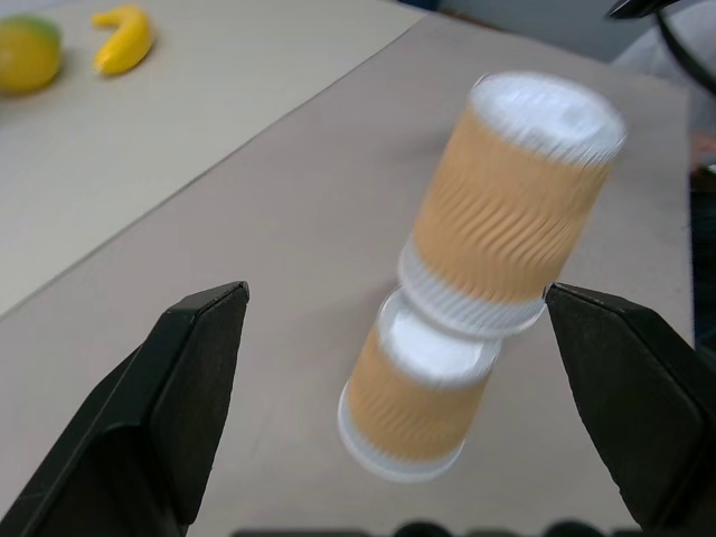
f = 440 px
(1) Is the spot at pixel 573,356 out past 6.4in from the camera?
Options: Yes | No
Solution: No
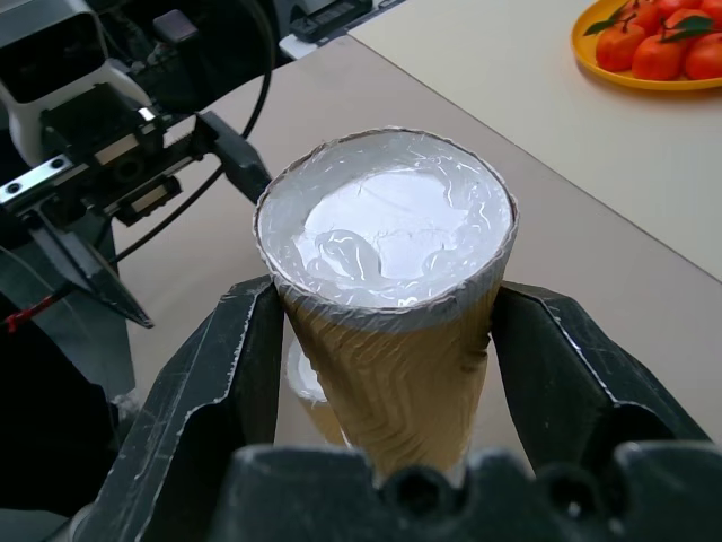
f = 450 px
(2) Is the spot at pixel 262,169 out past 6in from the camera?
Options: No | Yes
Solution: Yes
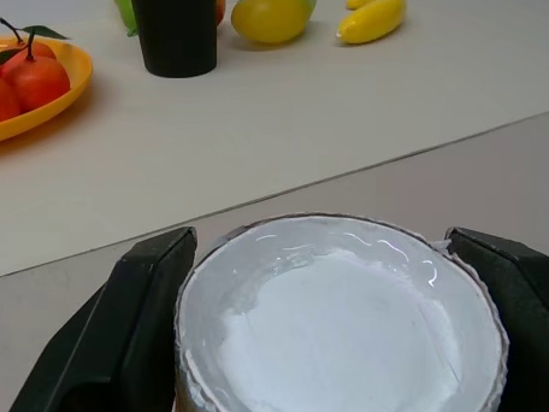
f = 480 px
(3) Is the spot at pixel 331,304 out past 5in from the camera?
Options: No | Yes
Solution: No
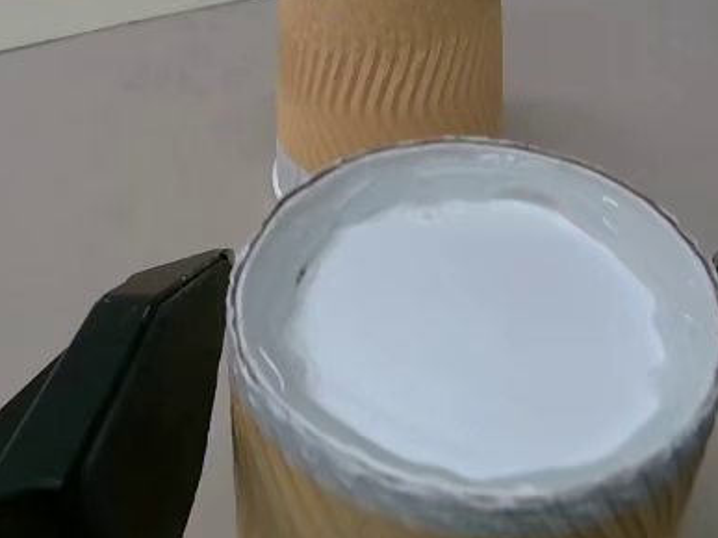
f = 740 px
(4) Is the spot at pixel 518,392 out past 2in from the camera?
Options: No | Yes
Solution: Yes
